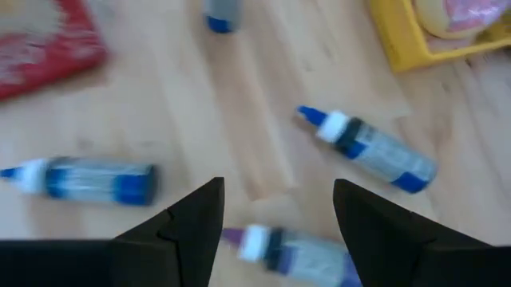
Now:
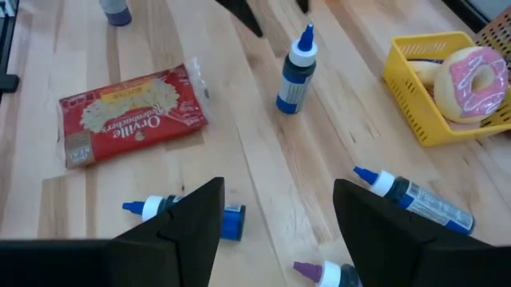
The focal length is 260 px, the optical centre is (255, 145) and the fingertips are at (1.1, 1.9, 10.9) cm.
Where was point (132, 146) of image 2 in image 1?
[7, 91]
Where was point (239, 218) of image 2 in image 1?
[148, 181]
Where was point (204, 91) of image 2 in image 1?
[102, 5]
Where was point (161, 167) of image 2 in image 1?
[53, 119]
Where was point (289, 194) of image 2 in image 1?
[219, 141]
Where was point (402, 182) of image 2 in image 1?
[354, 126]
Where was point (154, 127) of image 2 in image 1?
[33, 64]
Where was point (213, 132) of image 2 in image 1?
[119, 65]
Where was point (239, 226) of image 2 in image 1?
[147, 189]
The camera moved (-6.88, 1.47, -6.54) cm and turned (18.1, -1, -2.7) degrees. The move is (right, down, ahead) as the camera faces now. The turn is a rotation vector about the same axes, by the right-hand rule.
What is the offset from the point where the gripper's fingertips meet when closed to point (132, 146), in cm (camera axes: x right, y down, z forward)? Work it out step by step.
In image 1: (7, 91)
Lens distortion: small
With the camera's turn undone = (7, 91) rotated by (-18.1, 1, 2.7) degrees = (21, 163)
Disparity in x = 21 - 132 = -111 px
Pixels from centre = 21 - 255 = -234 px
Depth = (focal length × move right - pixels from centre × move ahead) / disparity = (260 × (-6.88) - (-234) × (-6.54)) / (-111) = (-1788.8 - 1530.36) / (-111) = -3319.16 / (-111) = 29.9 cm
Right of the camera ≈ -14.3 cm
Down from the camera ≈ 0.1 cm
Offset = (right, down, depth) - fingertips = (-14.3, 0.1, 29.9) - (1.1, 1.9, 10.9) = (-15.4, -1.8, 19.0) cm
Would the fingertips close on that exact spot? no
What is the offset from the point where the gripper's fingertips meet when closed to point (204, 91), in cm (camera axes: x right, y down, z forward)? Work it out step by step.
In image 1: (102, 5)
Lens distortion: small
With the camera's turn undone = (102, 5) rotated by (-18.1, 1, 2.7) degrees = (128, 93)
Disparity in x = 128 - 204 = -76 px
Pixels from centre = 128 - 255 = -127 px
Depth = (focal length × move right - pixels from centre × move ahead) / disparity = (260 × (-6.88) - (-127) × (-6.54)) / (-76) = (-1788.8 - 830.58) / (-76) = -2619.38 / (-76) = 34.5 cm
Right of the camera = (x - centre x) × depth / focal length = (204 - 255) × 34.5 / 260 = -6.8 cm
Down from the camera = (y - centre y) × depth / focal length = (91 - 145) × 34.5 / 260 = -7.2 cm
Offset = (right, down, depth) - fingertips = (-6.8, -7.2, 34.5) - (1.1, 1.9, 10.9) = (-7.9, -9.1, 23.6) cm
Would the fingertips close on that exact spot? no
